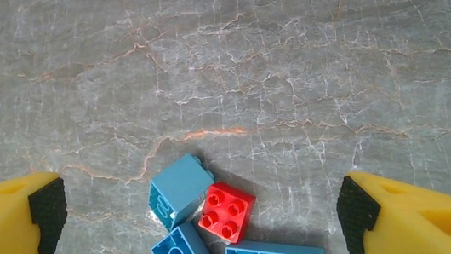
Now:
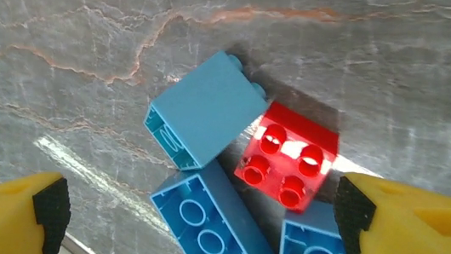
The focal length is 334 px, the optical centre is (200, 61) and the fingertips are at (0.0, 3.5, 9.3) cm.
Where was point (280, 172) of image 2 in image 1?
[222, 219]
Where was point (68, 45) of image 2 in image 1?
[103, 161]
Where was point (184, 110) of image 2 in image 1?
[168, 183]
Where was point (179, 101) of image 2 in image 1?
[166, 177]
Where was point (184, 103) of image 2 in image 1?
[168, 179]
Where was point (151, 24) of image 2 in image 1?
[152, 144]
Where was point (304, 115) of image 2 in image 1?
[235, 187]
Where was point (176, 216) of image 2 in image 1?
out of view
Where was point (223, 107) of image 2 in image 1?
[189, 181]
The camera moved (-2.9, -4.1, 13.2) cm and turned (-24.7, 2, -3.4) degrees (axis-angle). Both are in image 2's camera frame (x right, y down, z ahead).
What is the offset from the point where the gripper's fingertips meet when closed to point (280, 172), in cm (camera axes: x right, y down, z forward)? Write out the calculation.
Same point in image 1: (222, 219)
Lens distortion: small
With the camera's turn undone = (222, 219) rotated by (24.7, -2, 3.4) degrees = (204, 65)
Shift in y = 65 - 172 = -107 px
Pixels from centre = 65 - 61 = 4 px
Depth = (focal length * move down - pixels from centre * move ahead) / shift = (334 * (-4.1) - 4 * 13.2) / (-107) = (-1369.4 - 52.8) / (-107) = -1422.2 / (-107) = 13.3 cm
Right of the camera = (x - centre x) * depth / focal length = (280 - 200) * 13.3 / 334 = 3.2 cm
Down from the camera = (y - centre y) * depth / focal length = (172 - 61) * 13.3 / 334 = 4.4 cm
Offset = (right, down, depth) - fingertips = (3.2, 4.4, 13.3) - (0.0, 3.5, 9.3) = (3.2, 0.9, 4.0) cm
Between the fingers? no
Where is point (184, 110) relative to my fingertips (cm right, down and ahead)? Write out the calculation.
Same point in image 1: (168, 183)
Lens distortion: small
With the camera's turn undone = (168, 183) rotated by (24.7, -2, 3.4) degrees = (156, 32)
Shift in y = 32 - 110 = -78 px
Pixels from centre = 32 - 61 = -29 px
Depth = (focal length * move down - pixels from centre * move ahead) / shift = (334 * (-4.1) - (-29) * 13.2) / (-78) = (-1369.4 - (-382.8)) / (-78) = -986.6 / (-78) = 12.6 cm
Right of the camera = (x - centre x) * depth / focal length = (184 - 200) * 12.6 / 334 = -0.6 cm
Down from the camera = (y - centre y) * depth / focal length = (110 - 61) * 12.6 / 334 = 1.8 cm
Offset = (right, down, depth) - fingertips = (-0.6, 1.8, 12.6) - (0.0, 3.5, 9.3) = (-0.6, -1.7, 3.3) cm
Between the fingers? no
